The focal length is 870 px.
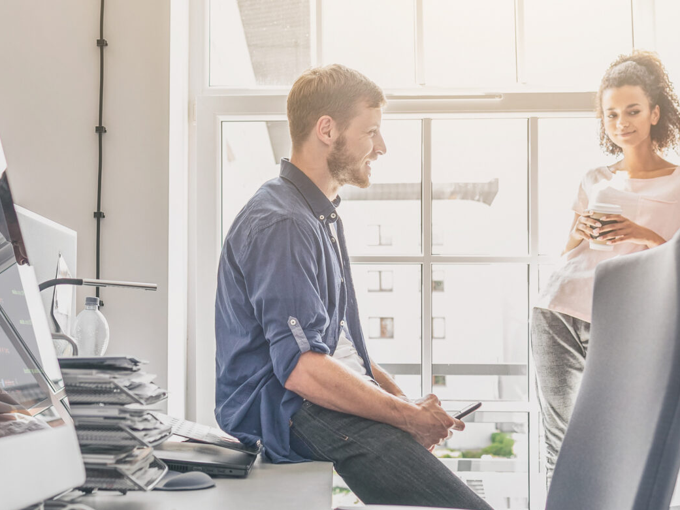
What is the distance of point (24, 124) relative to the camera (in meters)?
2.73

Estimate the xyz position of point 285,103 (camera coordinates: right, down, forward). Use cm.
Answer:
(-19, -50, 285)

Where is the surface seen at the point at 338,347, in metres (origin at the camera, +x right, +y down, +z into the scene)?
(-0.01, 0.22, 2.08)

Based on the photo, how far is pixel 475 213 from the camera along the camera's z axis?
9.63 ft

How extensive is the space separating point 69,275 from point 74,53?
1211 millimetres

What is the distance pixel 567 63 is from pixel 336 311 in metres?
1.49

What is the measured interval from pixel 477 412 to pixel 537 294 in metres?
0.44

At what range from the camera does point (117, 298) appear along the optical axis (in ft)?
8.69

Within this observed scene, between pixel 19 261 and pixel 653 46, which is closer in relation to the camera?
pixel 19 261

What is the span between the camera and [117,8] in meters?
2.76

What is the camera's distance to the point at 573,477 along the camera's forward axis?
125cm

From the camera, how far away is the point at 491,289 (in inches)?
115

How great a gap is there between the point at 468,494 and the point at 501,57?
174 centimetres

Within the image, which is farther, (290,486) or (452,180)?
(452,180)

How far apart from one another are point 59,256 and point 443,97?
159cm

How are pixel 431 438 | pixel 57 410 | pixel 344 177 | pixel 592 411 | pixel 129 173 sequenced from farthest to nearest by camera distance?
pixel 129 173, pixel 344 177, pixel 431 438, pixel 592 411, pixel 57 410

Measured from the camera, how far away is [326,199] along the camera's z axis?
2.14m

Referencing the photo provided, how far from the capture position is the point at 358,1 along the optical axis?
9.92ft

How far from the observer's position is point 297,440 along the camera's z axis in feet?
6.20

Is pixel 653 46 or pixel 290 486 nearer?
pixel 290 486

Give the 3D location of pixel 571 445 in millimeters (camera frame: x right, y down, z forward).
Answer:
(330, 275, 1276)

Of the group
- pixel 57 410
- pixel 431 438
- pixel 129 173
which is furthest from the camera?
pixel 129 173

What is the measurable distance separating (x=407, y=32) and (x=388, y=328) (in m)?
1.02
